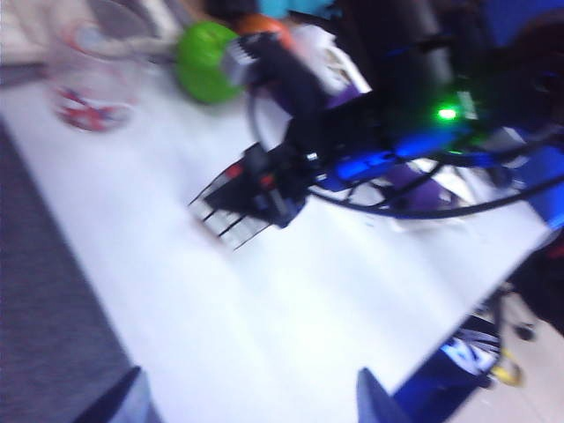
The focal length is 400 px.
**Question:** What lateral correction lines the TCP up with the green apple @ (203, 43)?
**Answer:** 82 mm left

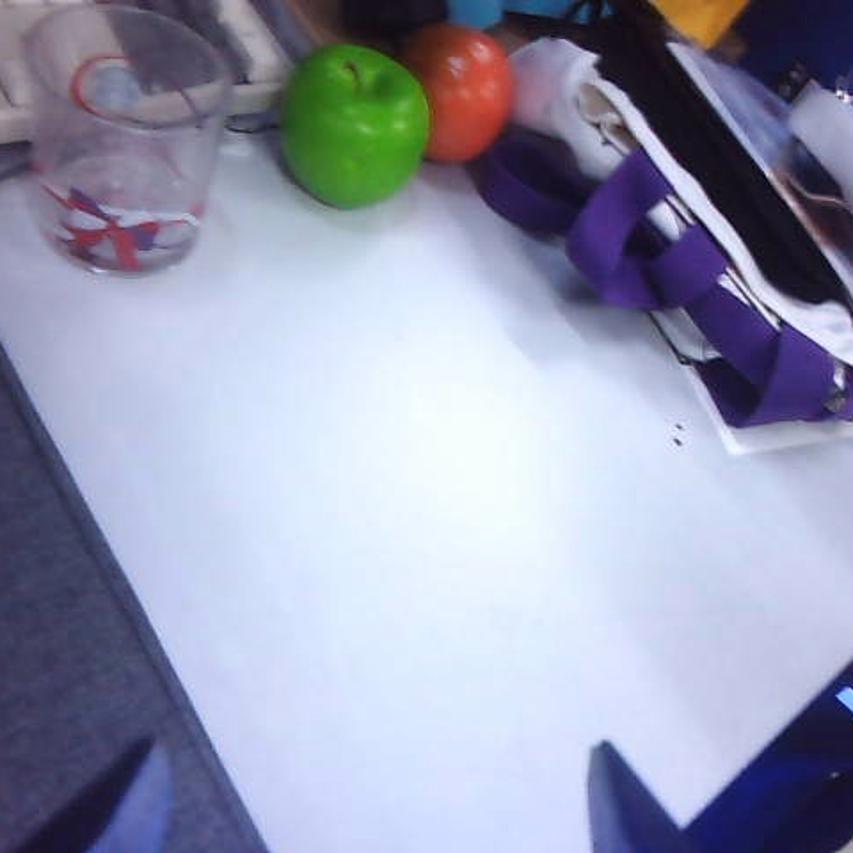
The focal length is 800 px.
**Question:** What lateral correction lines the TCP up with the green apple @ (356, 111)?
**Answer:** 43 mm left

